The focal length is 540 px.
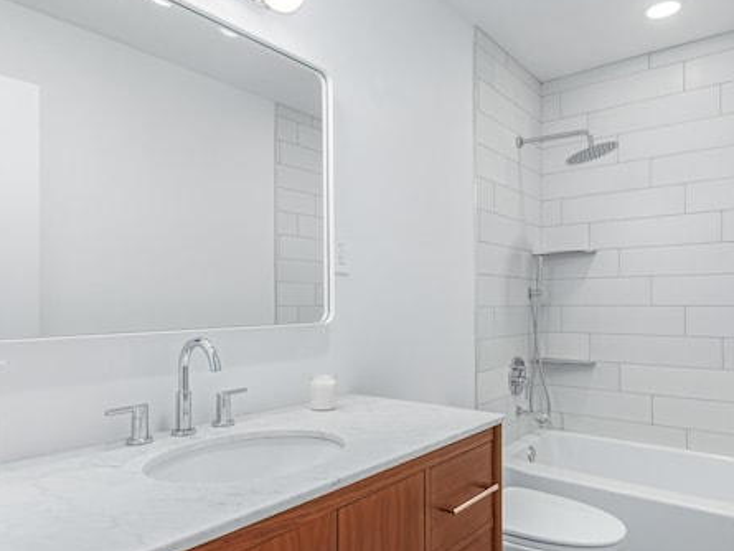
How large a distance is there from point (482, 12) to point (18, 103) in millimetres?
1961

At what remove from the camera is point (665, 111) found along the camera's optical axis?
8.82 feet

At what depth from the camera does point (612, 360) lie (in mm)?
2784

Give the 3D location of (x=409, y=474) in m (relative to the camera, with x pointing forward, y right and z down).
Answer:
(1.06, 0.09, 0.40)

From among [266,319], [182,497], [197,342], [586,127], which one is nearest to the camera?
[182,497]

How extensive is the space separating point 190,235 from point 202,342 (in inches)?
11.6

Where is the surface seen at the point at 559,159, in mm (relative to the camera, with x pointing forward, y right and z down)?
(3029, 1096, -654)

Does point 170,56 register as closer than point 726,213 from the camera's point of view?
Yes

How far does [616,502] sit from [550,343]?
3.48ft

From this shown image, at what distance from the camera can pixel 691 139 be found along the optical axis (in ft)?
8.54

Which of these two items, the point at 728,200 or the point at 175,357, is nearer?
the point at 175,357

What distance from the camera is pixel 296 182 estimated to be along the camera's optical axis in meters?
1.61

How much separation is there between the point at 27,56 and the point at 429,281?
56.7 inches

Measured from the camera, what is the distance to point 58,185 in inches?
44.0

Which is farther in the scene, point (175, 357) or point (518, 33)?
point (518, 33)

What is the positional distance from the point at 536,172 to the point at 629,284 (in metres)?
0.81

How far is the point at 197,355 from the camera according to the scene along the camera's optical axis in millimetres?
1327

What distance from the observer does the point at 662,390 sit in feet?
8.59

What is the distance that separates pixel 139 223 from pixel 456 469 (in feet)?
3.00

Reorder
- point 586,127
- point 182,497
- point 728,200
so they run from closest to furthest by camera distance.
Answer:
point 182,497 → point 728,200 → point 586,127

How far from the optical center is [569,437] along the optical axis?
2.80m

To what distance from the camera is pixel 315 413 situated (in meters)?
1.43

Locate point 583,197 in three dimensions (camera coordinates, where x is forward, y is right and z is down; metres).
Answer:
(2.93, 1.19, -0.43)
